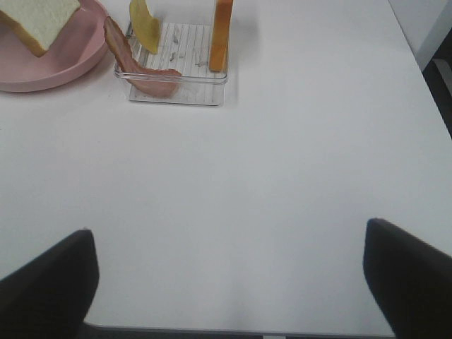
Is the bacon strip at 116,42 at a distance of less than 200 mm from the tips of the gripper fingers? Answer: no
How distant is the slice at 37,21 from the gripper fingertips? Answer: 433 mm
